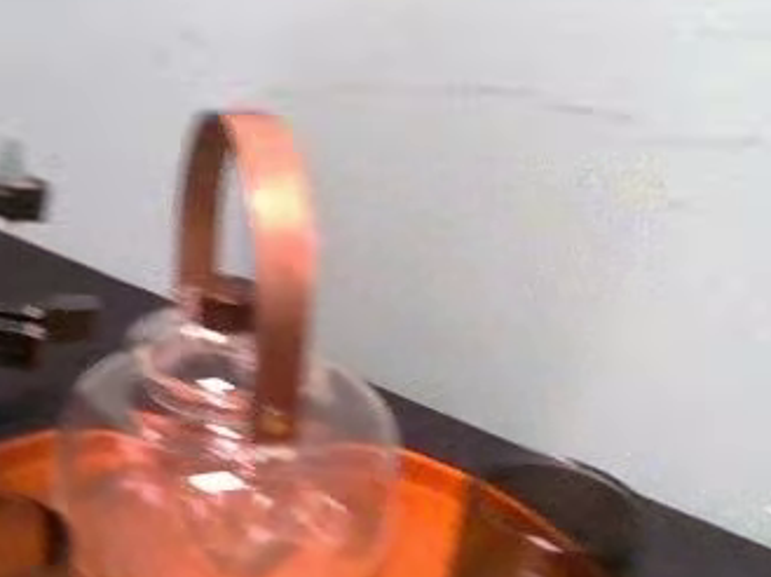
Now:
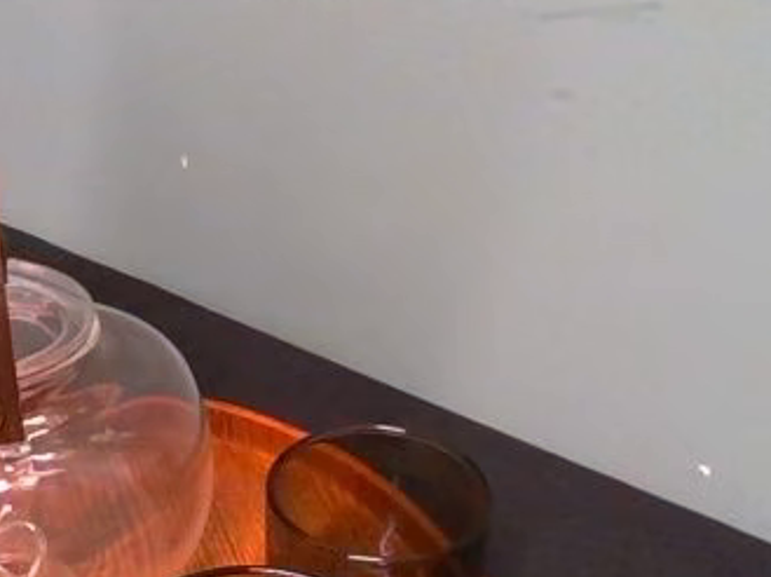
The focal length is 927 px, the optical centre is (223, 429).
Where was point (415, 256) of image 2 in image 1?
[532, 329]
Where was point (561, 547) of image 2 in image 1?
[668, 570]
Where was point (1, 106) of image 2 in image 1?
[140, 181]
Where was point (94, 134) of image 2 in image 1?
[233, 211]
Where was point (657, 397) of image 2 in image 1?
[742, 453]
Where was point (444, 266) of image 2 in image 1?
[557, 338]
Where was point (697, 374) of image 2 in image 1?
out of view
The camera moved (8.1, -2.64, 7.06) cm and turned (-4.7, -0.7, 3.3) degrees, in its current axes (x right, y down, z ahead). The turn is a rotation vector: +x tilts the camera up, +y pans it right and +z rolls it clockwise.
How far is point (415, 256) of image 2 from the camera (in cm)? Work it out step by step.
In image 1: (532, 329)
Lens distortion: small
Corrected for the turn = (532, 329) rotated by (4.7, 0.7, -3.3) degrees = (540, 232)
Shift in x = 540 - 415 = 125 px
Pixels from centre = 540 - 223 = 317 px
Depth = (focal length · move right - pixels from centre · move ahead) / shift = (927 · 8.1 - 317 · 7.06) / 125 = (7508.7 - 2238.02) / 125 = 5270.68 / 125 = 42.2 cm
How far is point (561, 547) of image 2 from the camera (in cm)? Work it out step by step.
In image 1: (668, 570)
Lens distortion: small
Corrected for the turn = (668, 570) rotated by (4.7, 0.7, -3.3) degrees = (684, 468)
Shift in x = 684 - 561 = 123 px
Pixels from centre = 684 - 223 = 461 px
Depth = (focal length · move right - pixels from centre · move ahead) / shift = (927 · 8.1 - 461 · 7.06) / 123 = (7508.7 - 3254.66) / 123 = 4254.04 / 123 = 34.6 cm
